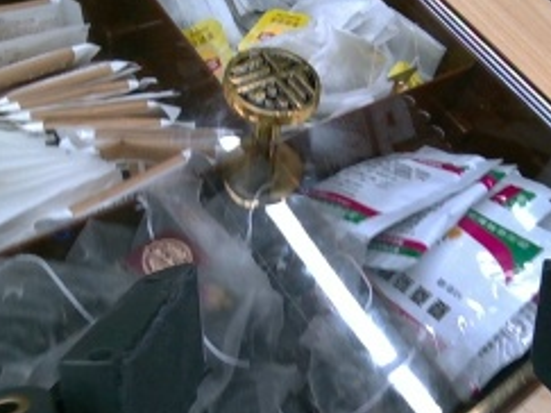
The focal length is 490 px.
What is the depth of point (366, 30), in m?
0.247
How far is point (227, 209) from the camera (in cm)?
17.1
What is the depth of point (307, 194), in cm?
18.3
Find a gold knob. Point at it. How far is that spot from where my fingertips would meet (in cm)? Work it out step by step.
Where the fingertips would meet: pixel (364, 285), depth ≈ 11.2 cm
Gold knob: pixel (270, 80), depth ≈ 16.5 cm
Ahead = object depth - fingertip depth = 16.5 - 11.2 = 5.3 cm
Right of the fingertips ≈ -2.7 cm
Down from the fingertips ≈ -6.5 cm
Straight-line distance = √(ahead² + right² + down²) = √(5.3² + (-2.7)² + (-6.5)²) = 8.8 cm
